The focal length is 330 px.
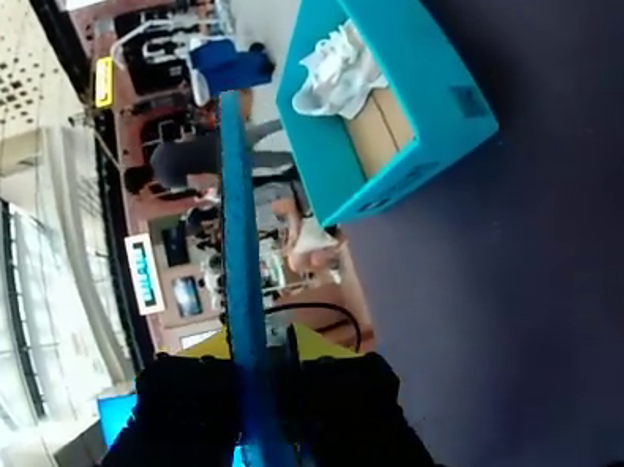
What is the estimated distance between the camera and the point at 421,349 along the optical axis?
66.0cm

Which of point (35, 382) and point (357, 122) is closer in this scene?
point (357, 122)

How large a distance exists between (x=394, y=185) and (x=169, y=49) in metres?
5.206

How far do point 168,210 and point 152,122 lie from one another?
193.6 cm

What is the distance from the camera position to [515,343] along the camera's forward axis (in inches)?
15.69

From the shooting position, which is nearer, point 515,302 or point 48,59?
point 515,302

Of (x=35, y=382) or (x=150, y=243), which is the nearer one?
(x=35, y=382)

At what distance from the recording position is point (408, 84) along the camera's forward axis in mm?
312

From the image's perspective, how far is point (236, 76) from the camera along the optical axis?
10.284 feet

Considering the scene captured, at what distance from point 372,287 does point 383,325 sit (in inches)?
4.08

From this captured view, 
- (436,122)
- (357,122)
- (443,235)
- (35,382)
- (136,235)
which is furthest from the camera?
(136,235)

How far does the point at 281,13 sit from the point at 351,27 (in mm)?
2750

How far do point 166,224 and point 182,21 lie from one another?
4170 millimetres

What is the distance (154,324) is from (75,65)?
5.625 meters

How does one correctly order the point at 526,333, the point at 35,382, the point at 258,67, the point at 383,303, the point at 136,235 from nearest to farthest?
the point at 526,333 < the point at 383,303 < the point at 258,67 < the point at 35,382 < the point at 136,235

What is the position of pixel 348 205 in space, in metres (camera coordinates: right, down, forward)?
(0.054, -0.041, 0.494)

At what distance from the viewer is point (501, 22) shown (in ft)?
0.908

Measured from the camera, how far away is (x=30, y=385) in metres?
3.598

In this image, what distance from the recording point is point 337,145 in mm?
687

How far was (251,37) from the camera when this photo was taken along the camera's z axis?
352.5cm

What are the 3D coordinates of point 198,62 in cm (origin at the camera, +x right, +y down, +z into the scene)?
(-113.6, -175.5, 294.2)

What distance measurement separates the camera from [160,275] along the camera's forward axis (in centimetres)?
651.7

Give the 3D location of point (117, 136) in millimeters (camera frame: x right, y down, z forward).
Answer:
(-4074, -2011, 5945)
